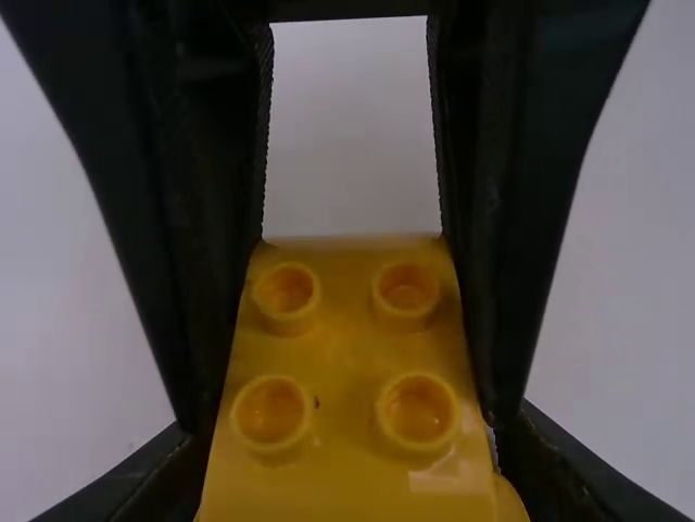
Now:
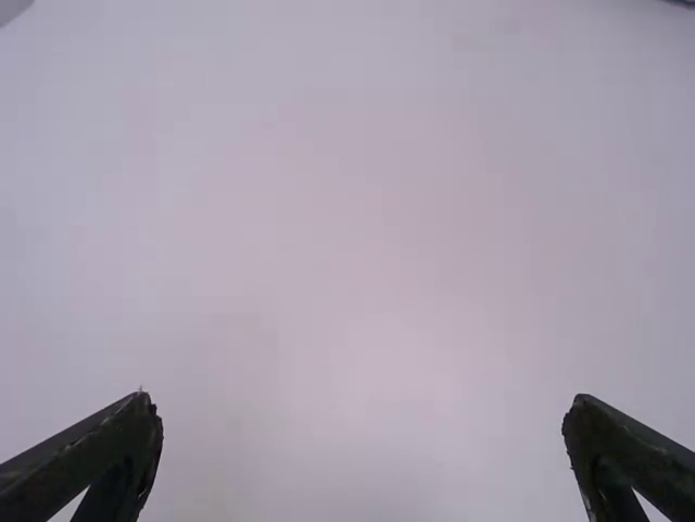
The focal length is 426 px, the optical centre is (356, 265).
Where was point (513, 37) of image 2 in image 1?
out of view
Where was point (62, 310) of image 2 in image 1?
out of view
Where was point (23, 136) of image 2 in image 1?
out of view
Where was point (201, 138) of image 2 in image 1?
out of view
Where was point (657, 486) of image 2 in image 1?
on the gripper
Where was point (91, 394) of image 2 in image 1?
out of view
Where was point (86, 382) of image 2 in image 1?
out of view
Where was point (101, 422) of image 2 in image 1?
on the gripper
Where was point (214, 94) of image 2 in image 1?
out of view
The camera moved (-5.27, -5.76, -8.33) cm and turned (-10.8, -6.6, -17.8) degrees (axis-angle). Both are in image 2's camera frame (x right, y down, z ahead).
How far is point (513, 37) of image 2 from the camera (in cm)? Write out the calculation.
Match in image 1: out of view, so can't triangulate
Depth by eye ≈ 32.5 cm
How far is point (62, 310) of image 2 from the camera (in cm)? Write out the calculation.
Match in image 1: out of view, so can't triangulate
Depth by eye ≈ 21.5 cm
